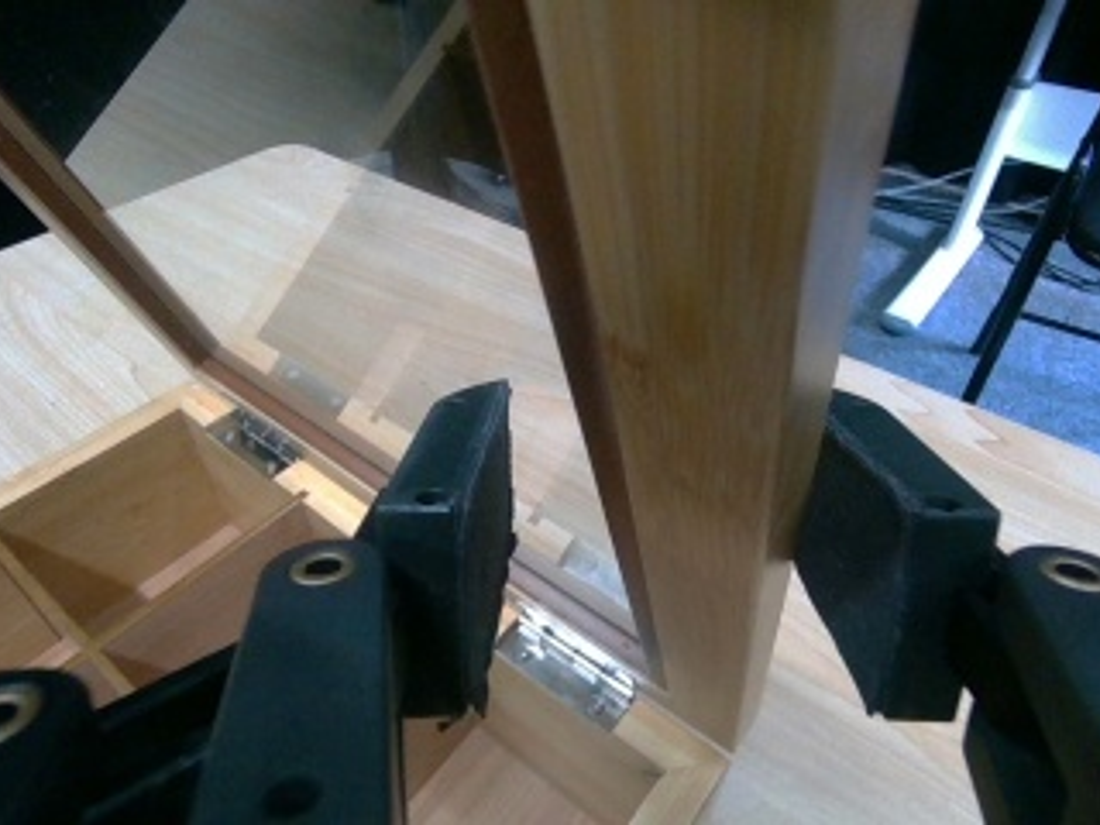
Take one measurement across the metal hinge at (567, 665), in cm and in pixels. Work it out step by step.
Real span ≈ 1.5 cm
Opposite edges: (551, 689), (584, 641)
Span in pixels = sqrt((584 - 551)^2 + (689 - 641)^2) = 58 px
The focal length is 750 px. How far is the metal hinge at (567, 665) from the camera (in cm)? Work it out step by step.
Distance from the camera = focal length * real span / span in pixels = 750 * 1.5 / 58 = 19.4 cm
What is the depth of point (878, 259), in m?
1.695
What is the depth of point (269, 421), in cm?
26.4
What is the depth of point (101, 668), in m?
0.192
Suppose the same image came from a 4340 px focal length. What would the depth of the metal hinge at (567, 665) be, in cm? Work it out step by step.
Distance from the camera = focal length * real span / span in pixels = 4340 * 1.5 / 58 = 112.2 cm
